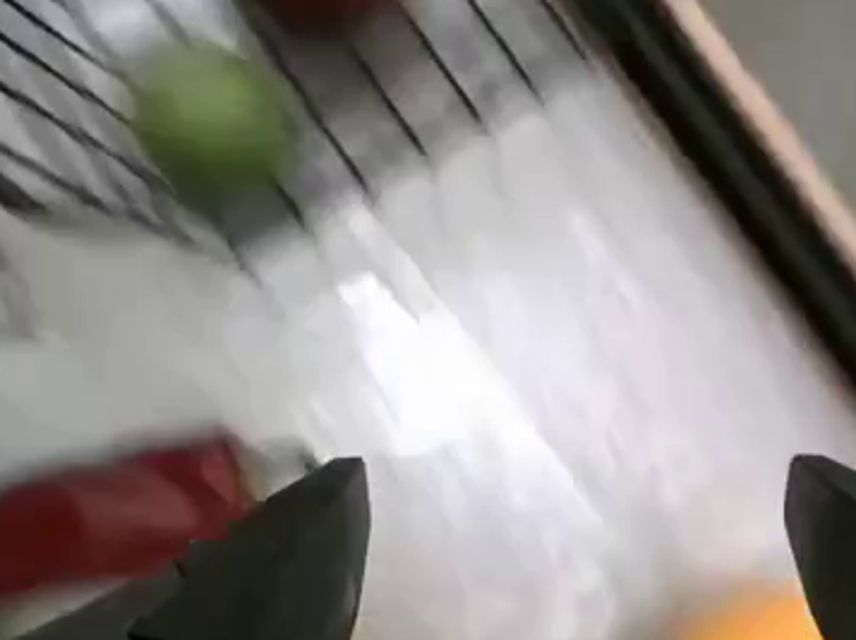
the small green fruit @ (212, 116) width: 4.8 cm
